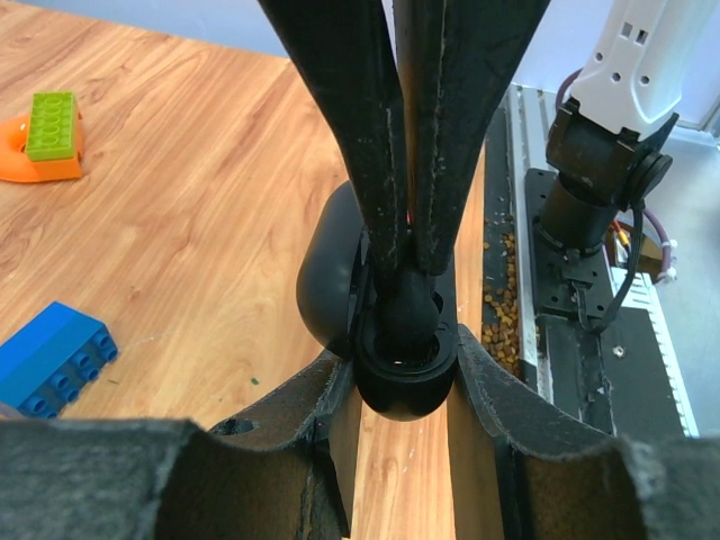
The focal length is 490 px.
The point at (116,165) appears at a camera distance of 47.4 centimetres.
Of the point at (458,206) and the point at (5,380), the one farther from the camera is the point at (5,380).
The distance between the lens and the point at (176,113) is 54.1 centimetres.
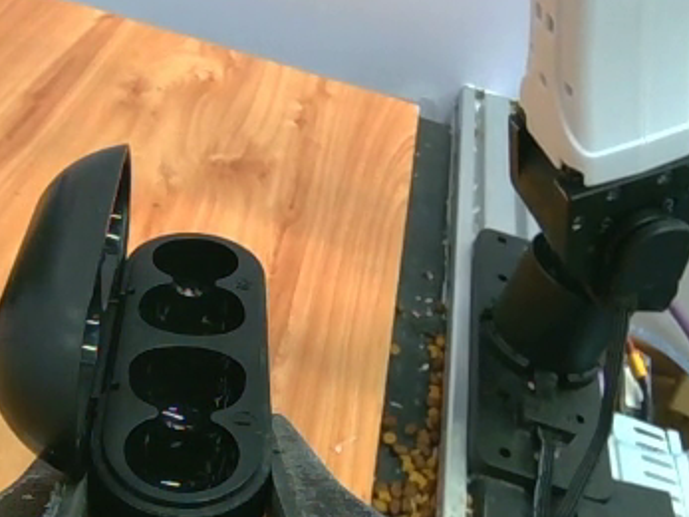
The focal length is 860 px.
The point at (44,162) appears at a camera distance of 51.1 centimetres.
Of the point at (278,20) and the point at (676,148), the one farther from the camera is the point at (278,20).
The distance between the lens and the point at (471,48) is 73.5 centimetres.
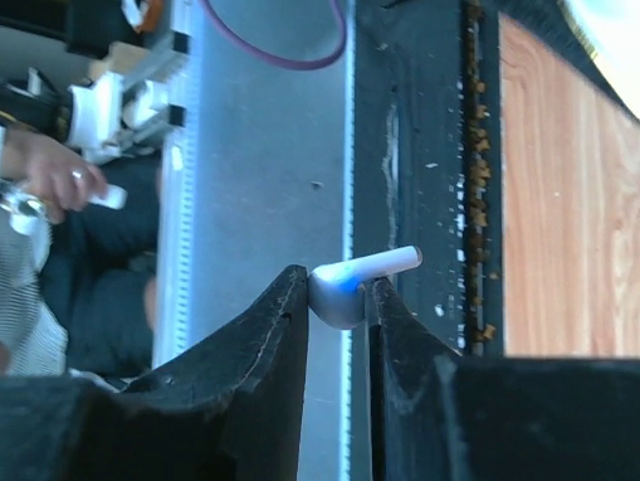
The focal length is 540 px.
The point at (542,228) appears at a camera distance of 31.5 centimetres.
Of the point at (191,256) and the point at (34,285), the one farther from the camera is the point at (34,285).
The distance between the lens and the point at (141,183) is 97.1 centimetres.
